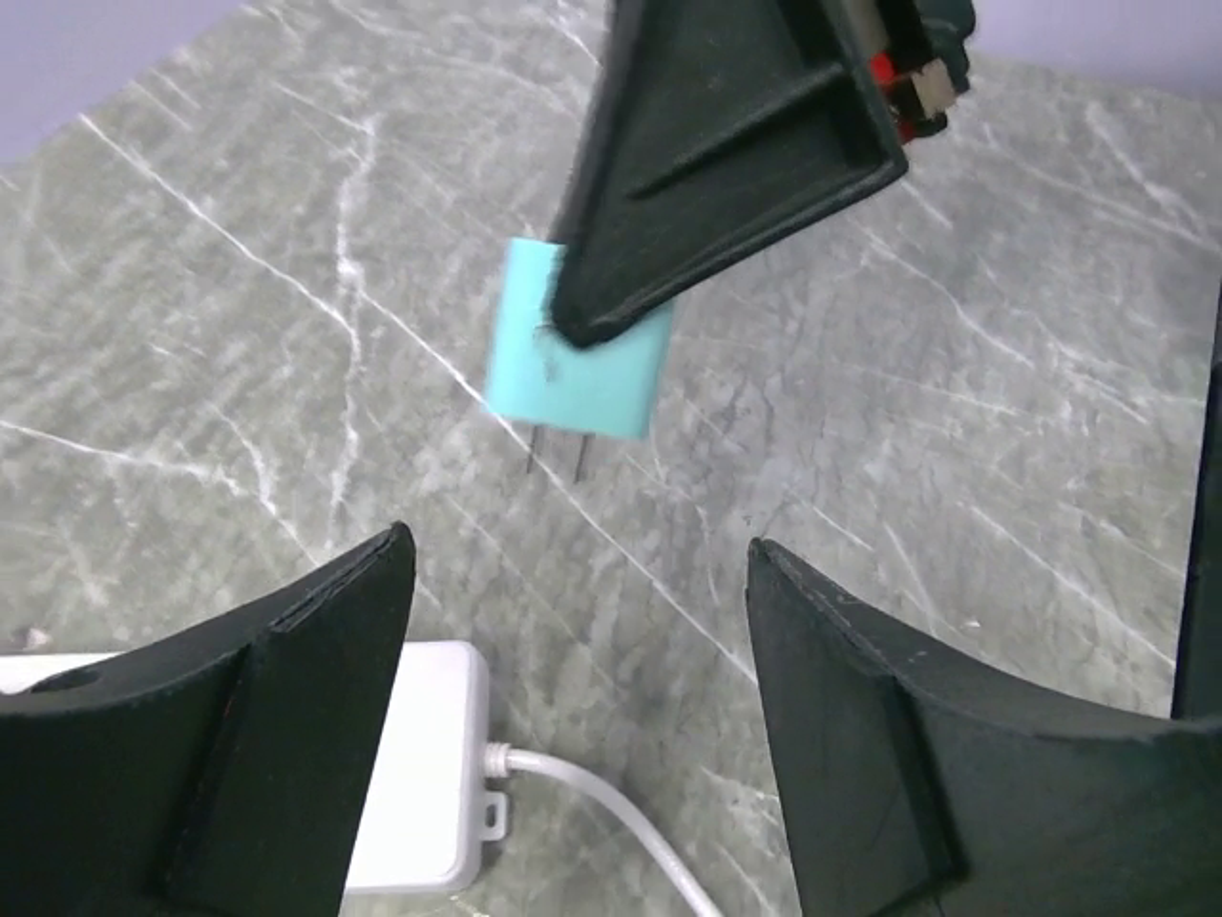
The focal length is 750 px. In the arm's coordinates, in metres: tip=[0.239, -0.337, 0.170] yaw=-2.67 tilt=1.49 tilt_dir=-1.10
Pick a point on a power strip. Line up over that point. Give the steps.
Power strip: at (430, 816)
Spot straight below the gripper: (611, 751)
Error right in the picture ≈ -0.056 m
Error up in the picture ≈ -0.029 m
Picture right, in the arm's axes = (cos(yaw), sin(yaw)) = (cos(-2.67), sin(-2.67)) = (-0.891, -0.454)
Picture up, in the arm's axes = (-sin(yaw), cos(yaw)) = (0.454, -0.891)
Move = error right × picture right + error up × picture up = -0.056 × (-0.891, -0.454) + (-0.029) × (0.454, -0.891) = (0.037, 0.051) m
Goal = tip + move = (0.239, -0.337) + (0.037, 0.051) = (0.276, -0.286) m
Distance to move = √(0.037² + 0.051²) = 0.063 m
Lined up already (within 0.02 m)? 0.063 ≥ 0.02, so no
